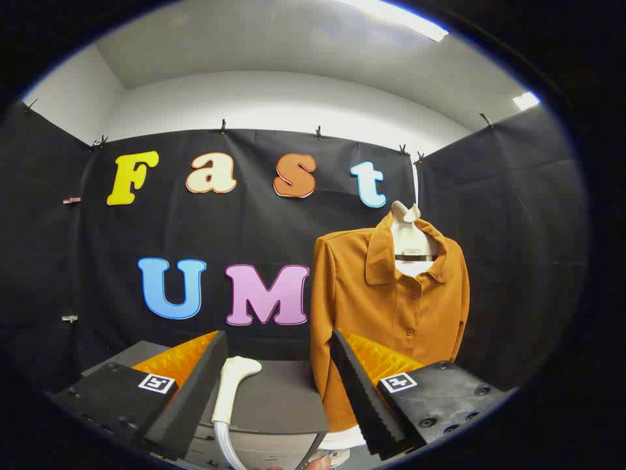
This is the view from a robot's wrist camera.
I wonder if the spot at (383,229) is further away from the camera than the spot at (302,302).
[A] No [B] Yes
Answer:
A
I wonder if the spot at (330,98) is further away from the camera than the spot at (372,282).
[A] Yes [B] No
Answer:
A
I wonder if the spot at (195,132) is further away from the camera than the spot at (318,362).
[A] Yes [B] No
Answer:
A
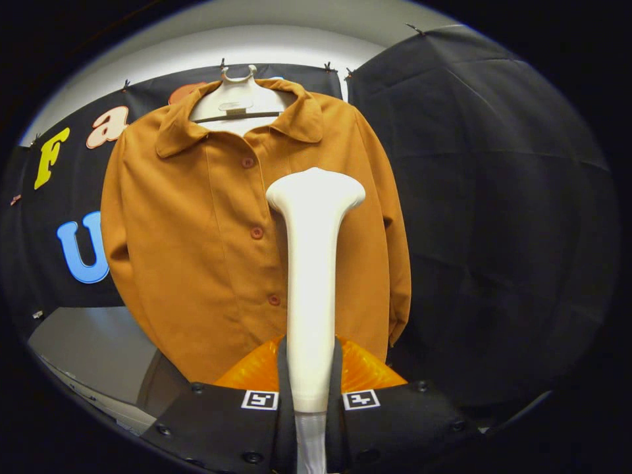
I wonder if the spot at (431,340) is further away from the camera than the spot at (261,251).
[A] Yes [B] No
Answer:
A
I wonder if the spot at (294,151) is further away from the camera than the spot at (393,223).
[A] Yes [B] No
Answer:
B
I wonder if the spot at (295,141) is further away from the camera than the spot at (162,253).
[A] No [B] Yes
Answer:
B
